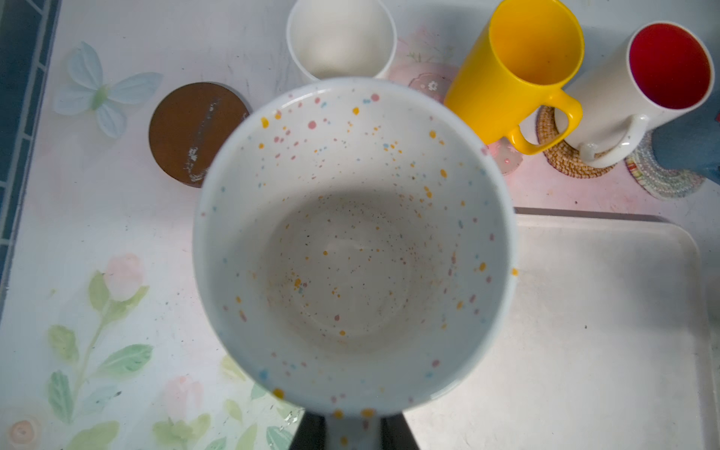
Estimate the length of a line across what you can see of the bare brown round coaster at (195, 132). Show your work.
True size ≈ 10.8 cm
Opposite edges: (163, 170), (220, 84)
Size in the image = √((220 - 163)² + (170 - 84)²) = 103 px
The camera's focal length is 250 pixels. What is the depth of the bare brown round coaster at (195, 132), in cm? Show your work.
Distance = focal length · true size / size in the image = 250 · 10.8 / 103 = 26.2 cm
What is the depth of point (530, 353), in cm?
27.3
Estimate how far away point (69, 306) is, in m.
0.25
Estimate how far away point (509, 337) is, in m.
0.27
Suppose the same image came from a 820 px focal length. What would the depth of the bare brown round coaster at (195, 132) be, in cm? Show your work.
Distance = focal length · true size / size in the image = 820 · 10.8 / 103 = 86.0 cm
